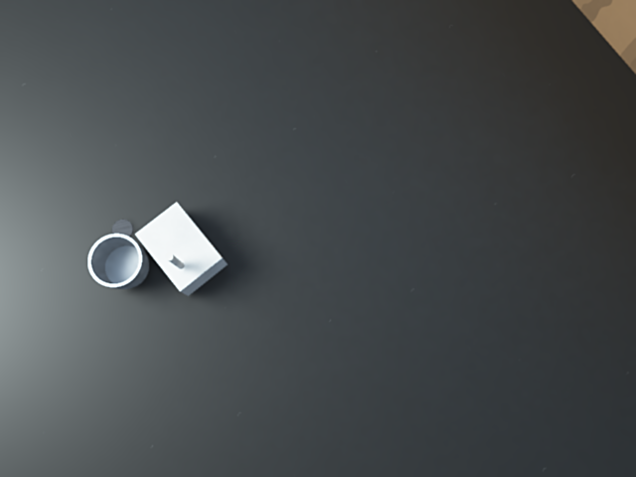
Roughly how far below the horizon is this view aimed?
78°

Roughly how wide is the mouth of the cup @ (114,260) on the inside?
50 mm

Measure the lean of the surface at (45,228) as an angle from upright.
90°

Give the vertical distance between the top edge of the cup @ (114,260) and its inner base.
39 mm

